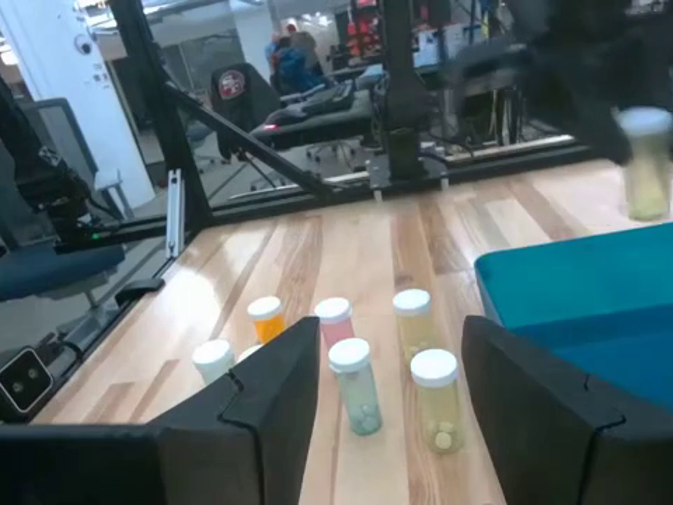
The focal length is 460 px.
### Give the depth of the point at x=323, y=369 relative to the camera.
Roughly 37 cm.

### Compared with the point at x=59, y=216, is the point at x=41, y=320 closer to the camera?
nope

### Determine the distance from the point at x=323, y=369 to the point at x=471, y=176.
I'd say 49 cm.

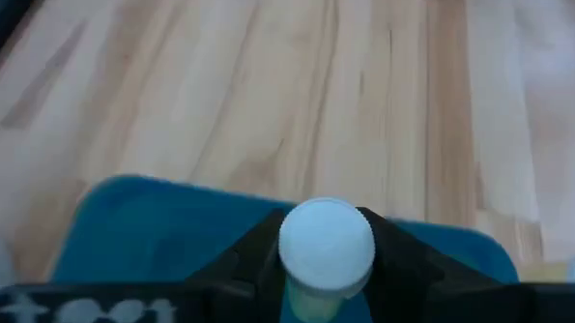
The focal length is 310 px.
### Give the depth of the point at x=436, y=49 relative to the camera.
Roughly 26 cm.

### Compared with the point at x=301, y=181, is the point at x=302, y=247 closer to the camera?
yep

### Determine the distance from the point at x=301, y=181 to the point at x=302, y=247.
I'd say 13 cm.

